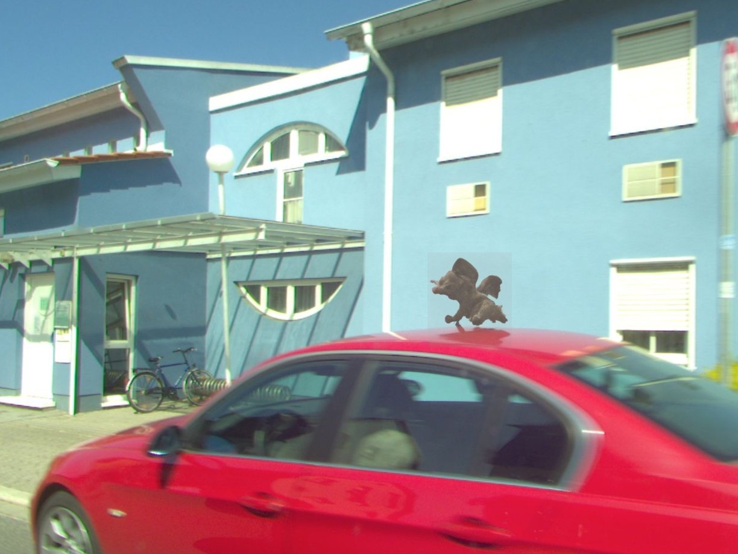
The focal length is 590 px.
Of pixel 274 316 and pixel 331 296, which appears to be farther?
pixel 274 316

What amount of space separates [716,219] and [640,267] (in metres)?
0.97

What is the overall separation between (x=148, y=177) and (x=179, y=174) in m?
0.66

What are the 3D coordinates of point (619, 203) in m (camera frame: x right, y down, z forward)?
(3.08, -0.87, 7.02)

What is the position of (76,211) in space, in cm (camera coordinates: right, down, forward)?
(-475, -100, 1052)

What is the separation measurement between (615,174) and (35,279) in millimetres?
10144

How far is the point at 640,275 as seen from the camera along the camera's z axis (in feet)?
22.5

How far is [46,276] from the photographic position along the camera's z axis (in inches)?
446

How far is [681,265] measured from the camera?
6.49 meters

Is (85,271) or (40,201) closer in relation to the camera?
(85,271)

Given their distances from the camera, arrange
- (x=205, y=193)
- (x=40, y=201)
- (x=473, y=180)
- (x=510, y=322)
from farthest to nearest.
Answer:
(x=205, y=193) → (x=40, y=201) → (x=473, y=180) → (x=510, y=322)

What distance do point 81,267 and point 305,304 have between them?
12.0 feet

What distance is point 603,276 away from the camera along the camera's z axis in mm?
7028

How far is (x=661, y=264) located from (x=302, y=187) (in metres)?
6.97

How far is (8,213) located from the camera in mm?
11935

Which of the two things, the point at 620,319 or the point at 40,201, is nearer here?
the point at 620,319

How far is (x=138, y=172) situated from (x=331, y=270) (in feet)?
12.9

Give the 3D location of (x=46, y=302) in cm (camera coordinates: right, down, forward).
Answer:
(-562, 45, 1126)

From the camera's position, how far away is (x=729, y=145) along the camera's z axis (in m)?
3.61

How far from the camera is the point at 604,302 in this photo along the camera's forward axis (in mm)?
6996

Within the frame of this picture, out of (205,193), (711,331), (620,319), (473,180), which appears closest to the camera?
(711,331)

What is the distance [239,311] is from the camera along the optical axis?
1172 cm

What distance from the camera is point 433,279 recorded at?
8.57 metres
